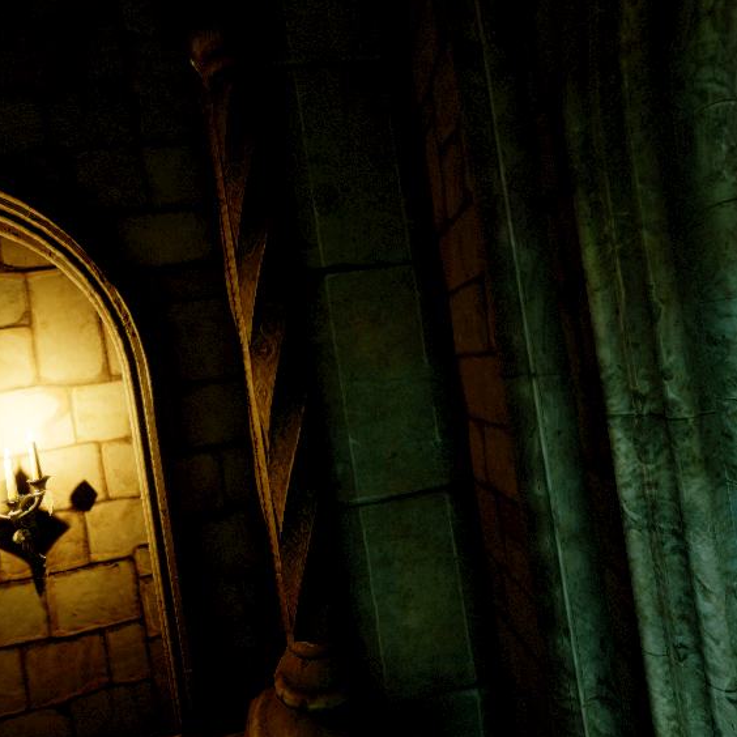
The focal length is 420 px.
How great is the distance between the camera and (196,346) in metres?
2.95

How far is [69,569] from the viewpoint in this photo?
3022mm

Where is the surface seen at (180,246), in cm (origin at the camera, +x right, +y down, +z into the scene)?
(-132, -86, 294)

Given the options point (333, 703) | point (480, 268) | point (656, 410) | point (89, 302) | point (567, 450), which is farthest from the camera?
point (89, 302)

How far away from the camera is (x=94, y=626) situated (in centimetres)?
304

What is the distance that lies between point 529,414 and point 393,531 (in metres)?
1.26

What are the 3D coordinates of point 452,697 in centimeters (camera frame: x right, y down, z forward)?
(51, 199, 255)

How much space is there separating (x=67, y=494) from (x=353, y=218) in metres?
2.80

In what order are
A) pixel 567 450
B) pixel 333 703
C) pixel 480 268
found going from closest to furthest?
pixel 567 450 → pixel 480 268 → pixel 333 703

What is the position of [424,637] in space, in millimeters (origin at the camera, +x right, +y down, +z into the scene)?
(337, 1613, 2531)

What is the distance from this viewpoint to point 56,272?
3038 mm

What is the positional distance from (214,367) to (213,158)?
4.85 ft

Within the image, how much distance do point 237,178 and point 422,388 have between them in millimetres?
1765

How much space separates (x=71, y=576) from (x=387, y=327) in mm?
2884

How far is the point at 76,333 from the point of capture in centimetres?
304

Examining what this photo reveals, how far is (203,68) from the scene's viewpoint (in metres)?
2.63

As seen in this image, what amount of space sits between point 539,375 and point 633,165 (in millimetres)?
777

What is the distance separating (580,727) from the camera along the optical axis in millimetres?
1675

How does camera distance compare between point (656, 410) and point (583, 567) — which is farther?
point (583, 567)

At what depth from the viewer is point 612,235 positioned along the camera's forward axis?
1241mm

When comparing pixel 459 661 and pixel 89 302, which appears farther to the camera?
pixel 89 302

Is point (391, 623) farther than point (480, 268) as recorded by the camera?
Yes

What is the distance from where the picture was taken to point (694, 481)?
1.13 meters
